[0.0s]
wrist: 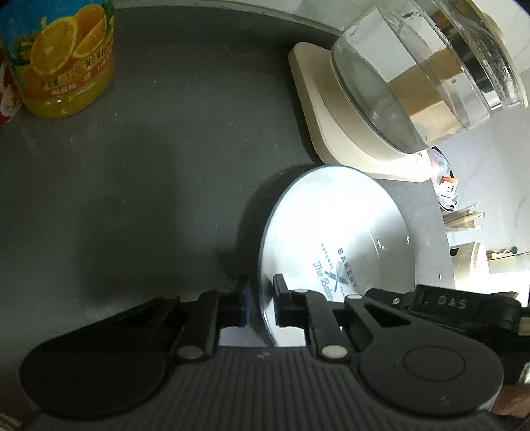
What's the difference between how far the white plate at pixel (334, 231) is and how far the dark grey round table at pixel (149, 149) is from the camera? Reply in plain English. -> 4.4 cm more distance.
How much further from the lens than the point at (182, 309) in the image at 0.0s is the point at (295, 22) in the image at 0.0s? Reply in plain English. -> Roughly 10.8 cm.
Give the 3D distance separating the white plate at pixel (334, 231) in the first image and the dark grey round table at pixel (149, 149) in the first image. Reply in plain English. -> Around 15.8 cm.
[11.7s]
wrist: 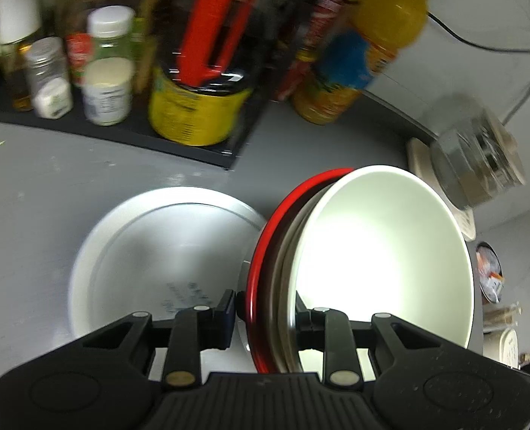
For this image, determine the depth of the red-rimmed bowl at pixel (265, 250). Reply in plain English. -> The depth is 13.4 cm.
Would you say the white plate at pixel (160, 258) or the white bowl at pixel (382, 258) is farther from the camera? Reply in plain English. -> It's the white plate.
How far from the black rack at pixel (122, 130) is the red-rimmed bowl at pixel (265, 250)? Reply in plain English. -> About 22.1 cm, straight-line.
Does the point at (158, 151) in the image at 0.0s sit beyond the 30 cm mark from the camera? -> no
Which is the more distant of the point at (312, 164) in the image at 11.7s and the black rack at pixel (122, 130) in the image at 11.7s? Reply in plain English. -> The farther one is the point at (312, 164) in the image at 11.7s.
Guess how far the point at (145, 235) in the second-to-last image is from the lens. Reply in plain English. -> Around 14.3 cm.
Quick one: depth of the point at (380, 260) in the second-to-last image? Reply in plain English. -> Its depth is about 21.3 cm.
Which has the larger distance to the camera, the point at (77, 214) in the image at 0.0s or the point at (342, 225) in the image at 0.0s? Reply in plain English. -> The point at (342, 225) in the image at 0.0s is the farther one.
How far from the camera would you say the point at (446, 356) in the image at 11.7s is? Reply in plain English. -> I'd say 5.9 cm.
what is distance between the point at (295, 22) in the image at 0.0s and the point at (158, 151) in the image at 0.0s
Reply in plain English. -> Just about 20.0 cm.
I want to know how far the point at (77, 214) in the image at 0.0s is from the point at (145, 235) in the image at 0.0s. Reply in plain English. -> About 4.9 cm.
